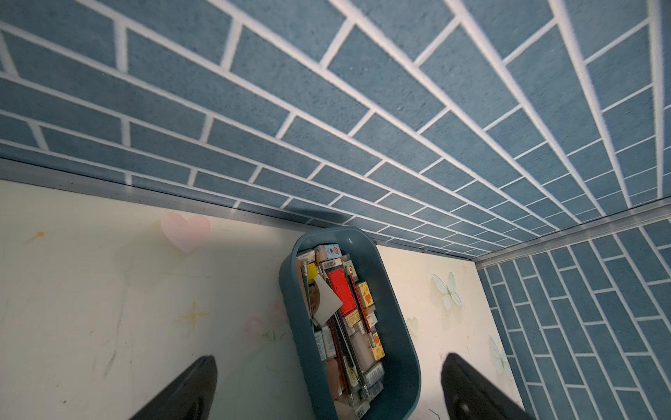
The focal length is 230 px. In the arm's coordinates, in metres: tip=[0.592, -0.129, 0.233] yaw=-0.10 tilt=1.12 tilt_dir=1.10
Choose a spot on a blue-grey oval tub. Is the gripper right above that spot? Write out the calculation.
Blue-grey oval tub: pixel (399, 345)
Going straight down, the gripper lands at: (204, 367)
Gap right in the image ~ 0.262 m
Gap up in the image ~ 0.026 m
Image right, in the arm's axes = (cos(yaw), sin(yaw)) = (cos(-0.10), sin(-0.10)) = (0.995, -0.100)
Image up, in the arm's axes = (-sin(yaw), cos(yaw)) = (0.100, 0.995)
Move = gap right * image right + gap up * image up = 0.262 * (0.995, -0.100) + 0.026 * (0.100, 0.995) = (0.263, 0.000) m
New position = tip + move = (0.592, -0.129) + (0.263, 0.000) = (0.855, -0.129) m
Distance to move = sqrt(0.263**2 + 0.000**2) = 0.263 m
Lined up (within 0.02 m)? 0.263 >= 0.02, so no
